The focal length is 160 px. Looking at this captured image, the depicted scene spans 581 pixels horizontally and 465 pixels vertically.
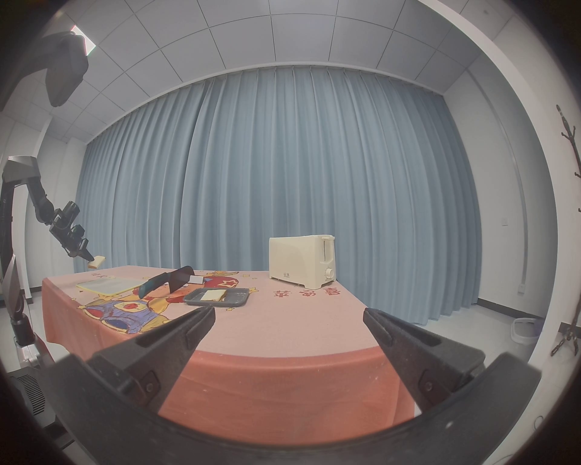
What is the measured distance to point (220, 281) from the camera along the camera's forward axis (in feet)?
1.801

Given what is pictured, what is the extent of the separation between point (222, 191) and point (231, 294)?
1.063m

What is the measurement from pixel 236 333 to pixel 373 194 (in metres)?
1.337

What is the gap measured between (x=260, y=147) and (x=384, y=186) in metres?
1.125

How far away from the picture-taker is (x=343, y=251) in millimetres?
1208

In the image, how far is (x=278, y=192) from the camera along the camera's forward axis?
1.226 metres

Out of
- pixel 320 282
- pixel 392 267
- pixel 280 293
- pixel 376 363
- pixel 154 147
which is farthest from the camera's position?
pixel 154 147

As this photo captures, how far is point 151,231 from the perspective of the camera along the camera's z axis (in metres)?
1.264

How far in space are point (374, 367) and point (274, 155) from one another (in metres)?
1.373

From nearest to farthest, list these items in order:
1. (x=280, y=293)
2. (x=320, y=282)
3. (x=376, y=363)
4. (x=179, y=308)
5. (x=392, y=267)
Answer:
(x=376, y=363) < (x=179, y=308) < (x=280, y=293) < (x=320, y=282) < (x=392, y=267)

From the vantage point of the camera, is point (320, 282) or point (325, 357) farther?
point (320, 282)

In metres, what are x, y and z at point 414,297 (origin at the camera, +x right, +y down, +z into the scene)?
(1.153, 0.597, 1.162)

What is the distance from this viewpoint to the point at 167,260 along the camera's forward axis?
123.0 centimetres

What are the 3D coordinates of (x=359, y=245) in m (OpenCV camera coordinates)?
(0.560, 0.106, 1.209)

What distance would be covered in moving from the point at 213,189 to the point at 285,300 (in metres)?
1.244

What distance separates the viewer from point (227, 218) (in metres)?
1.226

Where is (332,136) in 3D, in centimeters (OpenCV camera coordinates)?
(37.8, -84.7, 124.8)

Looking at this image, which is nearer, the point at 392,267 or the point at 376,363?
the point at 376,363

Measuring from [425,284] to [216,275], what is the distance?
1695 mm

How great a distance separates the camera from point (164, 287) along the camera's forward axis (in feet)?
1.396

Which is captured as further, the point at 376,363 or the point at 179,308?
the point at 179,308

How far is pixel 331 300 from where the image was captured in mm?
363

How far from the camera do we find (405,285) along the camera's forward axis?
1.170m
